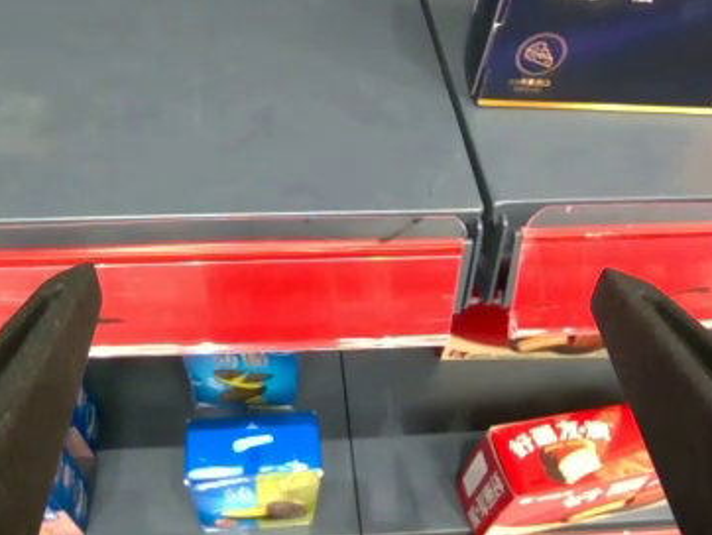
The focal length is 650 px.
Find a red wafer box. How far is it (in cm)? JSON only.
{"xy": [559, 467], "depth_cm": 49.5}
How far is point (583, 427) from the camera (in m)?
0.509
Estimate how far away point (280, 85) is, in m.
0.249
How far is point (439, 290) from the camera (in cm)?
22.0
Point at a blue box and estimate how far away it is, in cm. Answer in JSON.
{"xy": [254, 453], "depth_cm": 46.9}
